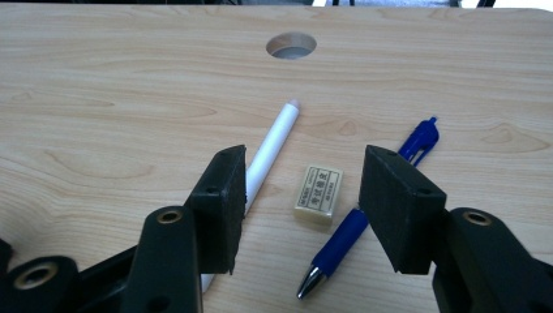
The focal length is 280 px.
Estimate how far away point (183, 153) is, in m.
0.206
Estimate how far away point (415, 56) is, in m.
0.249
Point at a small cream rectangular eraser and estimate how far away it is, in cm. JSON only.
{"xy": [317, 196], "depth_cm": 15.9}
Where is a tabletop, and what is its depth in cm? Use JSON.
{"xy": [291, 44], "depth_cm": 29.7}
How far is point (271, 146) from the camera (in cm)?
18.8
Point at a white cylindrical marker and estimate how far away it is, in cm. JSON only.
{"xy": [271, 149], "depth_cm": 18.7}
